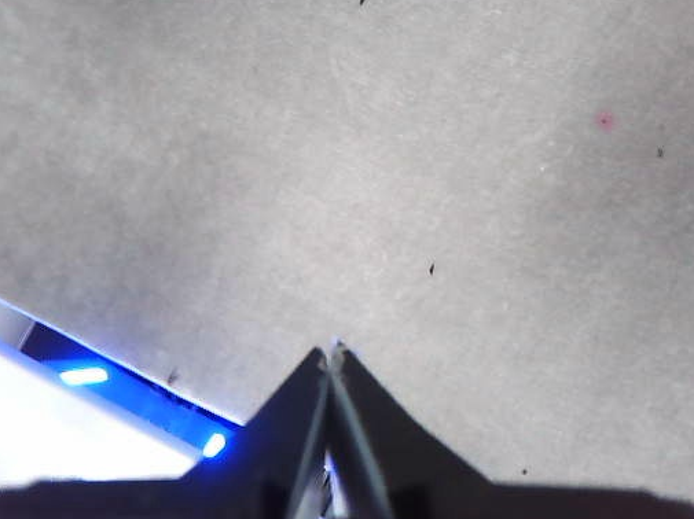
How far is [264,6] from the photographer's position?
0.372 metres

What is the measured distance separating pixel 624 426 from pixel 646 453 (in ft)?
0.064

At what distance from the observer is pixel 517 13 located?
371 millimetres

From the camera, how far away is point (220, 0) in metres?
0.372

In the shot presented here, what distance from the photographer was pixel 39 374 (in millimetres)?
360

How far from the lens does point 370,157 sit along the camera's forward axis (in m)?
0.368

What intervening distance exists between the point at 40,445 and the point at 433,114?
11.77 inches

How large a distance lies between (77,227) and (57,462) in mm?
136

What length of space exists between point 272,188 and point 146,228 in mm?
79

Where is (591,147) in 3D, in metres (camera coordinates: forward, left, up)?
(0.368, -0.144, 0.066)

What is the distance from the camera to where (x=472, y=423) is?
0.362 metres

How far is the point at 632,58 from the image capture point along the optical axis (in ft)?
1.212

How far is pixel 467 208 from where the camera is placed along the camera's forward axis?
0.367 metres

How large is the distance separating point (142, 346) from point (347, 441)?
0.950 feet

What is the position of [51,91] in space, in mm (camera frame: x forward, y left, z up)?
(369, 178, 102)

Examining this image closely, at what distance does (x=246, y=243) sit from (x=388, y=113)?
0.115 metres

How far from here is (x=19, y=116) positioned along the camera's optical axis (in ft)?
1.210

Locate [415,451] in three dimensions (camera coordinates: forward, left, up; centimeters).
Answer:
(8.8, -1.0, -2.7)
